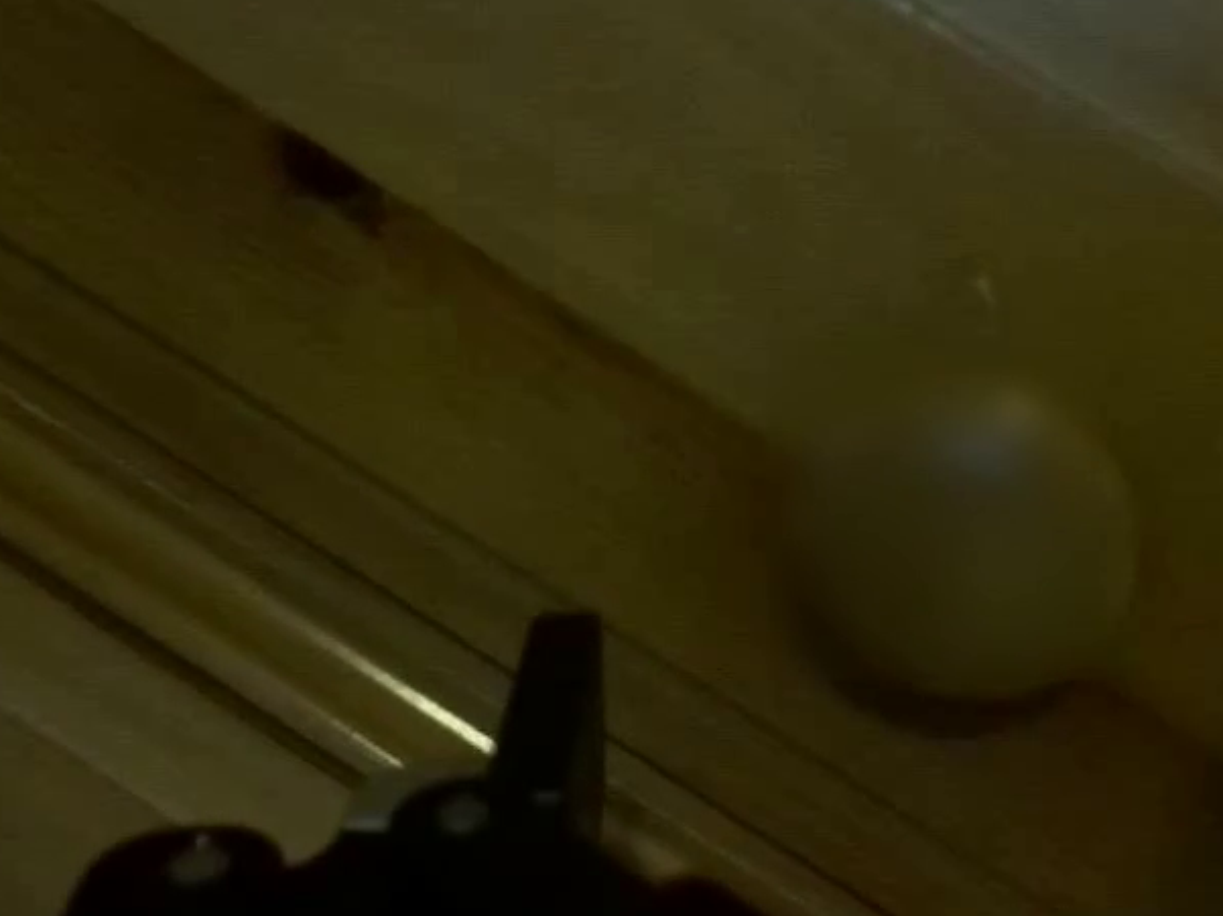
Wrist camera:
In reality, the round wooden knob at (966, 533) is 5 cm wide.
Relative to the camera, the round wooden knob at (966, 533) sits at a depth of 20 cm.
